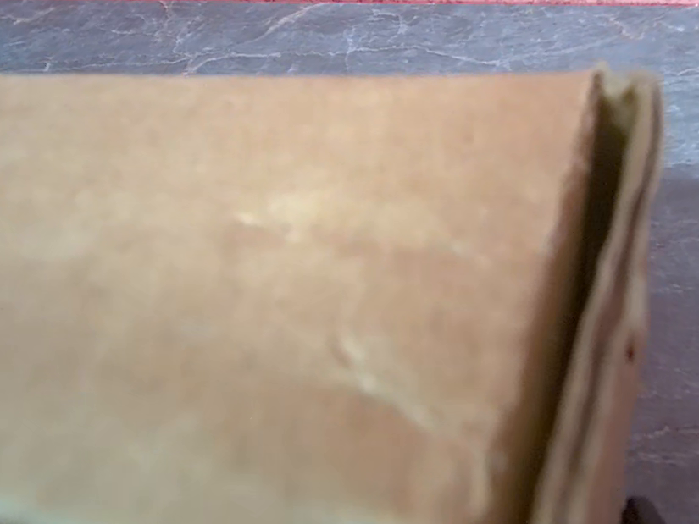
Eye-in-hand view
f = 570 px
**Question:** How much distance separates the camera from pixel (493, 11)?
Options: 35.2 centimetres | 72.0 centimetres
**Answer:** 35.2 centimetres

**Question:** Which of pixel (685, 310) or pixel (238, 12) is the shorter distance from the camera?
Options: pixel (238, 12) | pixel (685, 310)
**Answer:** pixel (685, 310)

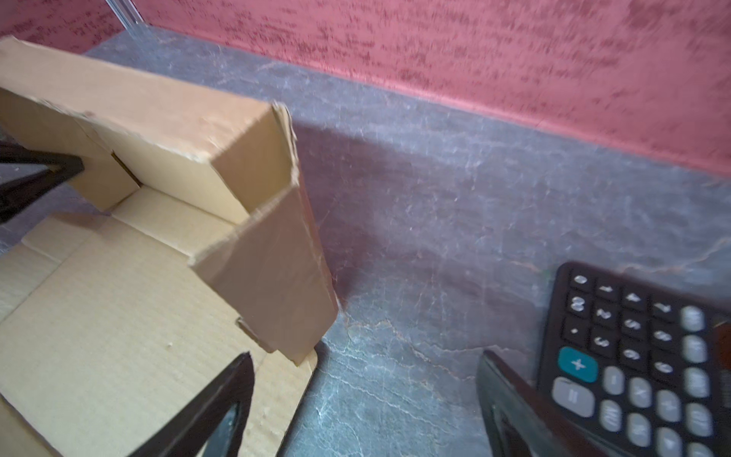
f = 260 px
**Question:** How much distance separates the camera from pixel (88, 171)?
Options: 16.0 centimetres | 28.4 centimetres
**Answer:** 28.4 centimetres

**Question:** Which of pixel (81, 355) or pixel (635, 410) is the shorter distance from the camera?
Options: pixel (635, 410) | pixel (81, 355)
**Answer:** pixel (635, 410)

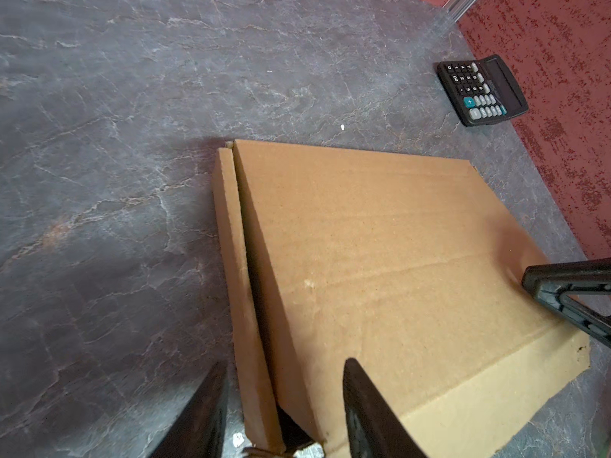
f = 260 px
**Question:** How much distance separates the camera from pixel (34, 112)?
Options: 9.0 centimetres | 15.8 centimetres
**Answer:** 15.8 centimetres

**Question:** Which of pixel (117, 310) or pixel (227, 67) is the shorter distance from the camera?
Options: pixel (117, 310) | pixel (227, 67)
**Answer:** pixel (117, 310)

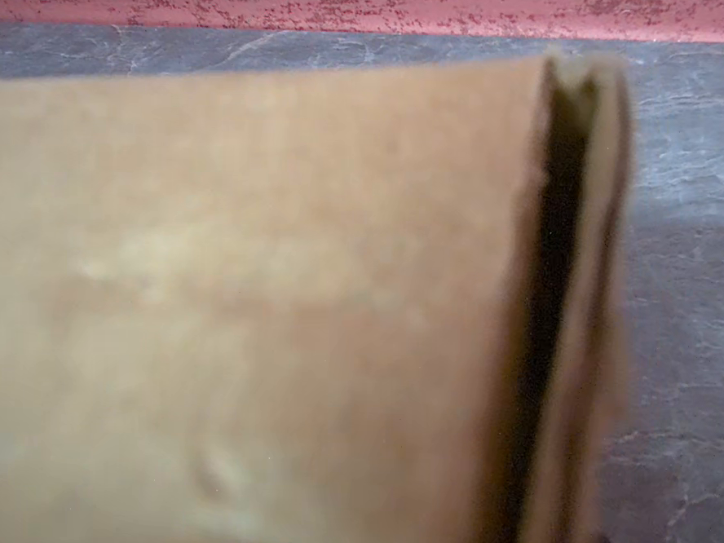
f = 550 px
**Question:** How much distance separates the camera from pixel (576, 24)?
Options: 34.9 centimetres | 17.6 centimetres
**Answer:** 34.9 centimetres

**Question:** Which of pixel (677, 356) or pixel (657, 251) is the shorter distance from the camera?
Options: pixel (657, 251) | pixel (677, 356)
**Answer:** pixel (677, 356)

